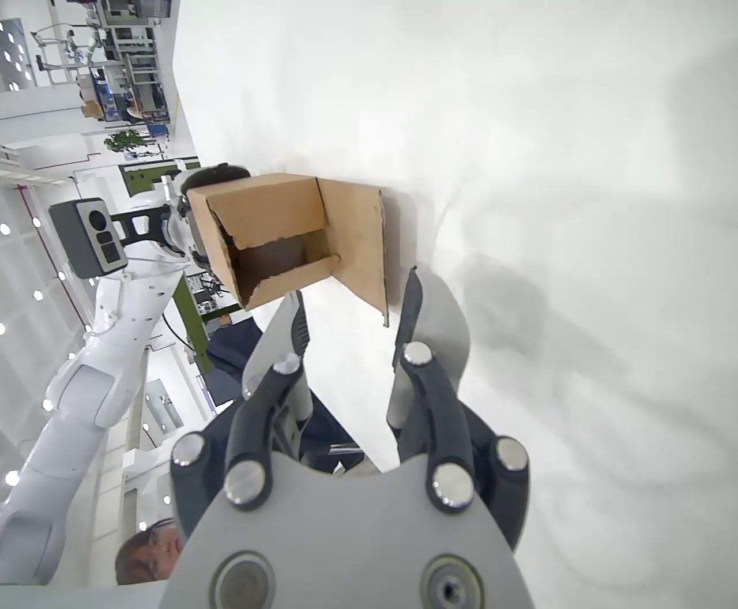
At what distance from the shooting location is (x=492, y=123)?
3.40 inches

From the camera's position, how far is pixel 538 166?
80 millimetres

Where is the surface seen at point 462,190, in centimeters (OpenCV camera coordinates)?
(3.9, -3.7, 10.4)

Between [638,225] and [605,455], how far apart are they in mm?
83

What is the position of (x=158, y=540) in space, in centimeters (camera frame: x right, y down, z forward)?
(-58.5, 73.4, 69.1)

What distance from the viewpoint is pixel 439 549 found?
44 mm

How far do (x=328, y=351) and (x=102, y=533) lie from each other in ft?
19.961

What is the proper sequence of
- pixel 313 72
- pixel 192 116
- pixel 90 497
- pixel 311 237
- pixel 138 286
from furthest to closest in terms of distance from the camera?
1. pixel 90 497
2. pixel 192 116
3. pixel 138 286
4. pixel 311 237
5. pixel 313 72

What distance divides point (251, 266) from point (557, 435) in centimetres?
20.7

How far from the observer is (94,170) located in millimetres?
4695

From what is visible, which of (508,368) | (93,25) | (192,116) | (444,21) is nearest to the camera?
(444,21)

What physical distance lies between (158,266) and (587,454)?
454 millimetres

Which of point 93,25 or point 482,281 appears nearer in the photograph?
point 482,281

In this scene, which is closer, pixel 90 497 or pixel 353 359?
pixel 353 359

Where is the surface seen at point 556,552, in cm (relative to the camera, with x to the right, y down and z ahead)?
(10.2, 14.0, 12.4)

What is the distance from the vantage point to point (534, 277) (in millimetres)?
92

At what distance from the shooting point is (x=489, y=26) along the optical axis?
0.076 metres

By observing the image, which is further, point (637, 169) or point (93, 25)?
point (93, 25)

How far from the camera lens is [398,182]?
0.132 metres

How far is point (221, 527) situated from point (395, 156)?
0.458 ft

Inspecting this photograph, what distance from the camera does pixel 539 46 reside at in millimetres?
68

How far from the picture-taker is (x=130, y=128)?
403.9 centimetres

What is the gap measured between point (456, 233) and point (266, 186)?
123 millimetres
